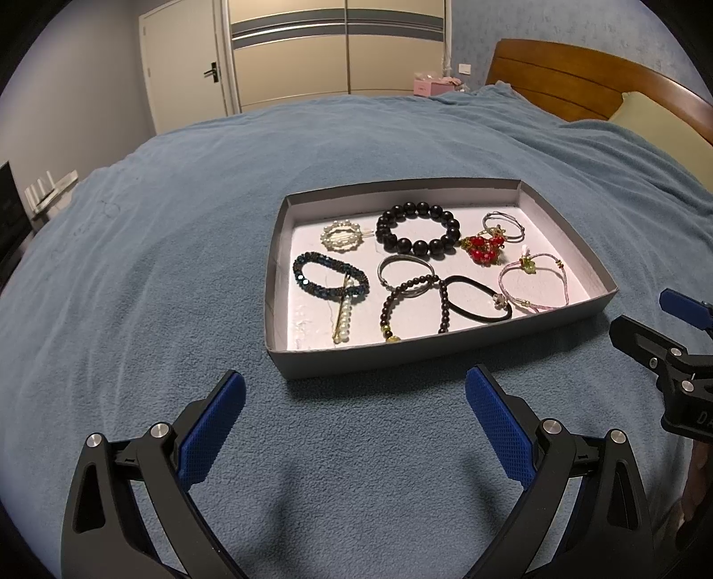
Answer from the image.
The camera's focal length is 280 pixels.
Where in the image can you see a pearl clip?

(342, 237)

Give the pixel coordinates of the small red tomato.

I can't answer that: there isn't a small red tomato in the photo.

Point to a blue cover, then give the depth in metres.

(133, 267), 0.244 meters

